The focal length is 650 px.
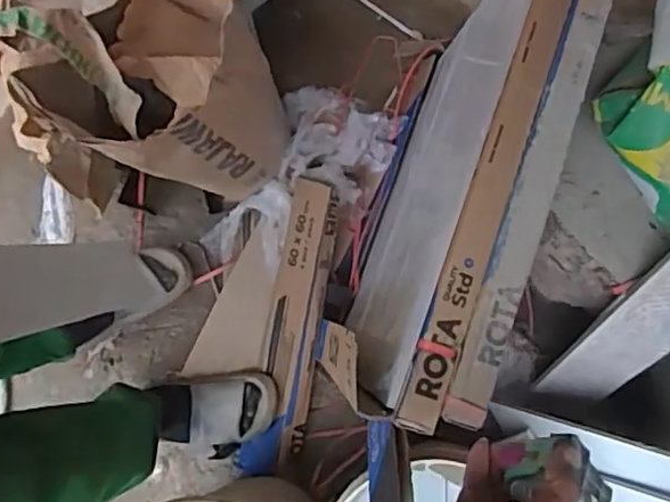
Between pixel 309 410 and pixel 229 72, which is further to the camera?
pixel 309 410

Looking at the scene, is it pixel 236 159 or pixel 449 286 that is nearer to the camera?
pixel 449 286

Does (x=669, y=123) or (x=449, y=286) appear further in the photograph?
(x=669, y=123)

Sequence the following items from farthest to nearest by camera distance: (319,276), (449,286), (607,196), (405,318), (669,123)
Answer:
(319,276) > (405,318) > (607,196) > (669,123) > (449,286)

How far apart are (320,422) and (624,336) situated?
0.585 meters

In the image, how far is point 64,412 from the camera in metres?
0.895

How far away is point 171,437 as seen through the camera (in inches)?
48.00

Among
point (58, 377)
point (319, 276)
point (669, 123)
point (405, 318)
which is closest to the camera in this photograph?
point (669, 123)

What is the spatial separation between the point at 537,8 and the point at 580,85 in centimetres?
9.8

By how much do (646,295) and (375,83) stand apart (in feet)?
2.306

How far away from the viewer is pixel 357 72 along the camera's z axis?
128.1 cm

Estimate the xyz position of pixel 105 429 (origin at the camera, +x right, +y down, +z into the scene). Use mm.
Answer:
(-288, 228, 891)

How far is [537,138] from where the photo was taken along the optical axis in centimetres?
64.7

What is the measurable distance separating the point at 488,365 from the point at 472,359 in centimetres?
1.7

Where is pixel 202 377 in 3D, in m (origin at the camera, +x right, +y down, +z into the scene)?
(-0.239, 0.232, 1.256)

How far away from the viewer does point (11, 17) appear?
941 mm

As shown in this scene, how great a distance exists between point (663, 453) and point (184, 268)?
888 millimetres

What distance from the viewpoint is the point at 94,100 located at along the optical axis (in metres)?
1.014

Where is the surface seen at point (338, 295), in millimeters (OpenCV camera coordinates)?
(10, 78, 1162)

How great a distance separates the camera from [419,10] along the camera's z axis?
1.306 m

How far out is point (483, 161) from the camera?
25.58 inches

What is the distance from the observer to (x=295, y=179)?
3.915 ft

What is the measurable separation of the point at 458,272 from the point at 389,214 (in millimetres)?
545
